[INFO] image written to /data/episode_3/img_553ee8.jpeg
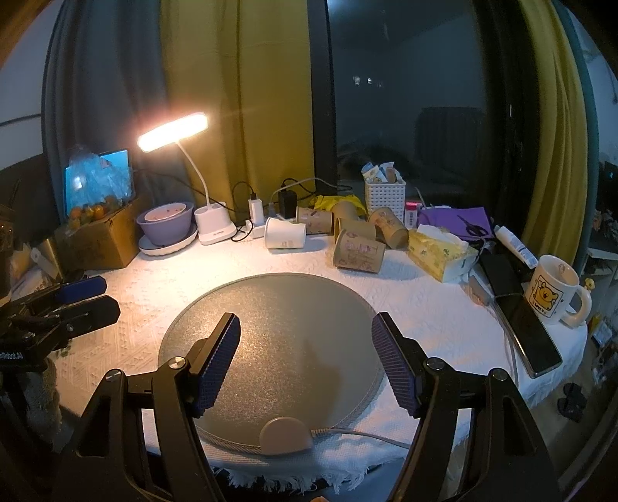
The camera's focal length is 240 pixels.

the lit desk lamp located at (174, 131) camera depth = 0.386 m
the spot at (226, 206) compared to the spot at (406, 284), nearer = the spot at (406, 284)
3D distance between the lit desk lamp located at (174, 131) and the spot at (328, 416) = 0.540 m
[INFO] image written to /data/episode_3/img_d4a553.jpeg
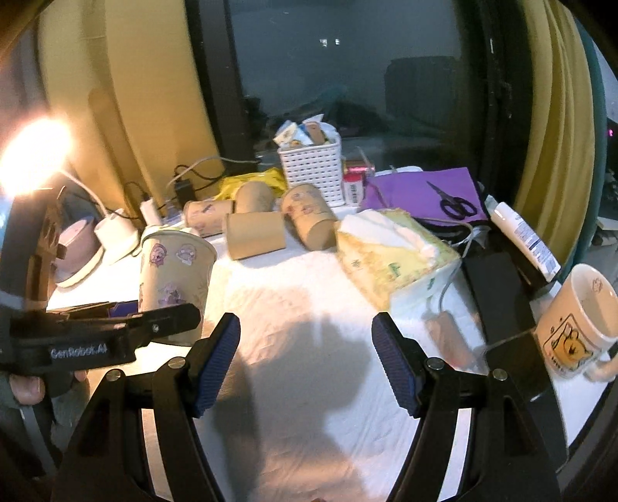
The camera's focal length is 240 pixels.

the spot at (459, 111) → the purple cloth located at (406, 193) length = 0.674 m
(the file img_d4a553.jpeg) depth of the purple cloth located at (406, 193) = 0.353 m
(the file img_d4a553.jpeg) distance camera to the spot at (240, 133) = 0.454 m
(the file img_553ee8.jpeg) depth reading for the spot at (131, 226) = 0.513 m
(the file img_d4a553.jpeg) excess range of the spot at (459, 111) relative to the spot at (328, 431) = 0.488 m
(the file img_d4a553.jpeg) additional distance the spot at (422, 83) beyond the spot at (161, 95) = 0.238 m
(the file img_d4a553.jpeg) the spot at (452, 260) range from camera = 0.208 m
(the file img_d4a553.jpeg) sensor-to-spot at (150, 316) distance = 0.126 m
